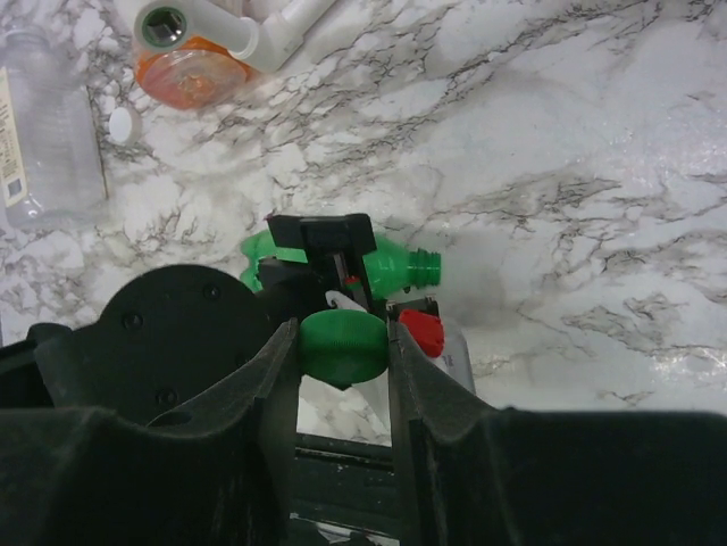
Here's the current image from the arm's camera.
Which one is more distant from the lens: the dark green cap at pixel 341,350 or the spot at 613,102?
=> The spot at 613,102.
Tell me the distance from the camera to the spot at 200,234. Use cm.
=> 46.9 centimeters.
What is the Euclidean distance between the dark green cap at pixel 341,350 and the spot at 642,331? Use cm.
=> 25.5 centimeters.
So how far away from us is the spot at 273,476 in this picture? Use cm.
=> 8.3 centimeters.
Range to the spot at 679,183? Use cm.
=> 28.4 centimeters.
